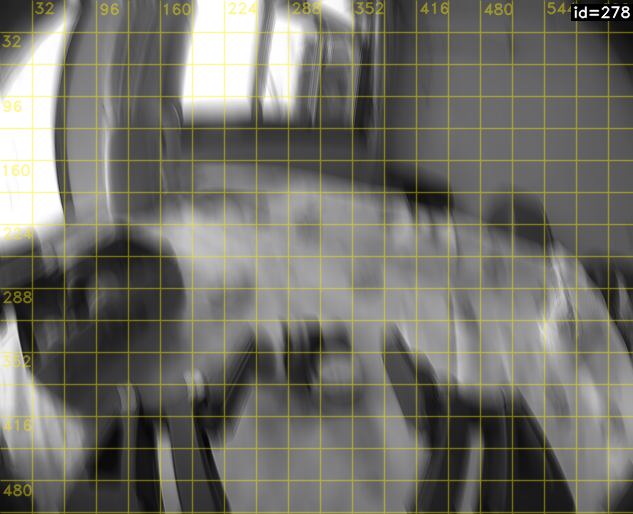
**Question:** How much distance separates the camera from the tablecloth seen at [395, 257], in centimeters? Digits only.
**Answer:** 32.6

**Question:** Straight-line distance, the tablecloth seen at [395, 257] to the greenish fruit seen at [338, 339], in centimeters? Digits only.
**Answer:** 18.5

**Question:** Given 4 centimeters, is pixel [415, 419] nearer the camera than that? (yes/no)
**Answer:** no

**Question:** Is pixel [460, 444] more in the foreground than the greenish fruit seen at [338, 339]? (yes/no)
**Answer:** yes

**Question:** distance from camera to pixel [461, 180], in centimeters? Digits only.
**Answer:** 196.0

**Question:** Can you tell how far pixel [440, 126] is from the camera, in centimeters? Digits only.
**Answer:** 188.8

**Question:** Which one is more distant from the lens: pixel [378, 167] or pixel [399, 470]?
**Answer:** pixel [378, 167]

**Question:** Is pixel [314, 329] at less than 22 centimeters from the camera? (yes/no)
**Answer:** yes

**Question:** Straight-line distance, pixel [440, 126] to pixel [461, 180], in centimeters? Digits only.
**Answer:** 56.6

